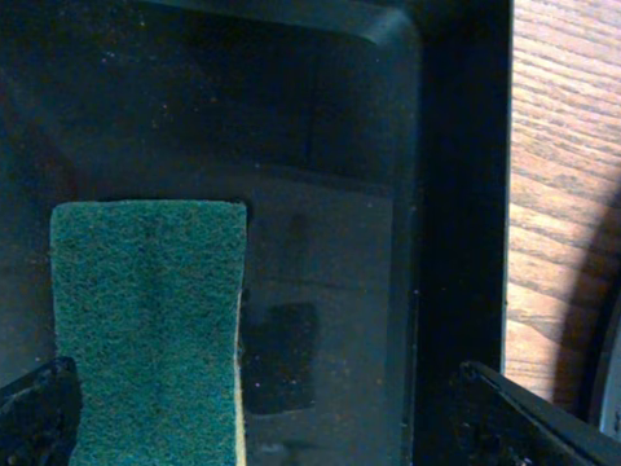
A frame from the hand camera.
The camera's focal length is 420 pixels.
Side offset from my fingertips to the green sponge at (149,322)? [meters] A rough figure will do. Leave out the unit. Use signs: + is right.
-0.03

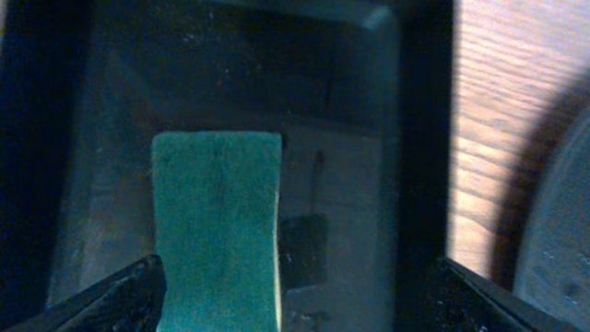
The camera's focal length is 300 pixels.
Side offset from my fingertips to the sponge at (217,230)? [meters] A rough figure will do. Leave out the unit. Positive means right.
-0.03

